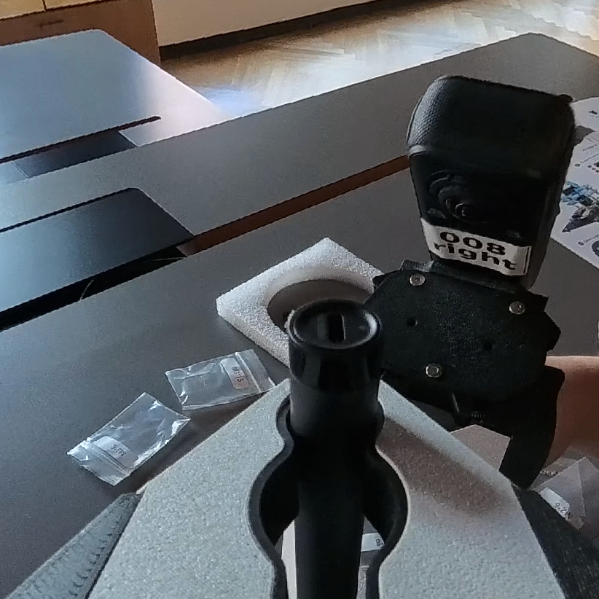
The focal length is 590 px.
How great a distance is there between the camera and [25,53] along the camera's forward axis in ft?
6.139

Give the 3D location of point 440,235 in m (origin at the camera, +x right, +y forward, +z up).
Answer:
(0.052, 0.218, 0.021)

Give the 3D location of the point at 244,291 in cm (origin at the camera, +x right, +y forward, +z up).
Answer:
(-3.8, 44.7, 0.1)

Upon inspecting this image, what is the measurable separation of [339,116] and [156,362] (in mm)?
411

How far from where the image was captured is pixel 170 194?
1.878ft

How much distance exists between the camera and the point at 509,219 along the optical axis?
189 millimetres

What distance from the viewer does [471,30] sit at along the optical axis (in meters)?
4.313

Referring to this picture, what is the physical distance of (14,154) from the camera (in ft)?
4.718

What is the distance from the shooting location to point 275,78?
11.703 ft

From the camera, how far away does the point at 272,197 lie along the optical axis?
0.576 metres

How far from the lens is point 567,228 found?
0.554m

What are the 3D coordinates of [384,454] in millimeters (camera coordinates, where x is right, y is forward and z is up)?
(15, 99, -28)

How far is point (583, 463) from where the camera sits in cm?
34.4
